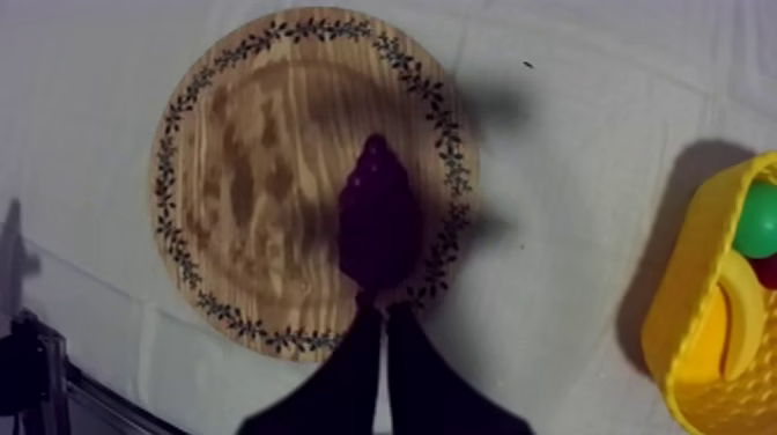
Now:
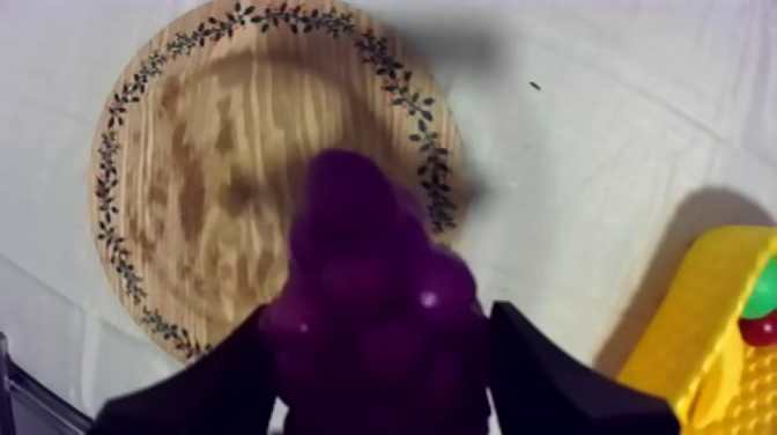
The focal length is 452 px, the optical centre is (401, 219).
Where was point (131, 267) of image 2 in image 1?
[187, 255]
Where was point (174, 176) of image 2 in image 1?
[225, 171]
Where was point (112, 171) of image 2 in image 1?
[170, 171]
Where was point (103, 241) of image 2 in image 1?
[161, 234]
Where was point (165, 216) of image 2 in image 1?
[219, 207]
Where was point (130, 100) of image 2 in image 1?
[184, 109]
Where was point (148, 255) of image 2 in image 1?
[203, 243]
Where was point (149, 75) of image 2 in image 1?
[200, 87]
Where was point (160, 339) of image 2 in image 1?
[214, 320]
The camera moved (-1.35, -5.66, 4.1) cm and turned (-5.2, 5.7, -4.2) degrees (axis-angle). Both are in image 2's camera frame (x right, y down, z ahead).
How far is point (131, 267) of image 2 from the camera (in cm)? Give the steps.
Same point in image 1: (187, 255)
Lens distortion: too large to triangulate
Depth by eye: about 32.5 cm
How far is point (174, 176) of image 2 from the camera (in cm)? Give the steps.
Same point in image 1: (225, 171)
Lens distortion: too large to triangulate
Depth by eye: about 31.7 cm
